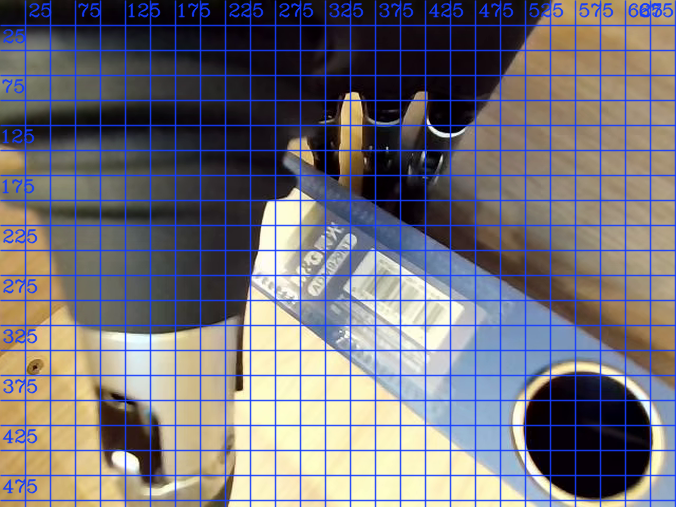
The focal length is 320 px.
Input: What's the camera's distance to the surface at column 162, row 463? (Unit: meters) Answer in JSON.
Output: {"result_m": 0.062}
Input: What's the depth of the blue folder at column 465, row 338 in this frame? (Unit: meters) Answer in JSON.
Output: {"result_m": 0.117}
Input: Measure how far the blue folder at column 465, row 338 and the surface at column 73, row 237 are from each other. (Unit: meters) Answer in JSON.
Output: {"result_m": 0.116}
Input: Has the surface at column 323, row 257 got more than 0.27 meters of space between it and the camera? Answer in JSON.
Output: {"result": false}
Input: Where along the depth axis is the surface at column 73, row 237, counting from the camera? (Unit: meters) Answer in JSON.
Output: {"result_m": 0.048}
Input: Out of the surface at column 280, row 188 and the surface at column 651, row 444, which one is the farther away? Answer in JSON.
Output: {"result": "surface at column 651, row 444"}
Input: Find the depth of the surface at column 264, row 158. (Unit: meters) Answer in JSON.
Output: {"result_m": 0.053}
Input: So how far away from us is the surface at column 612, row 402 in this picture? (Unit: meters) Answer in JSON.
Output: {"result_m": 0.107}
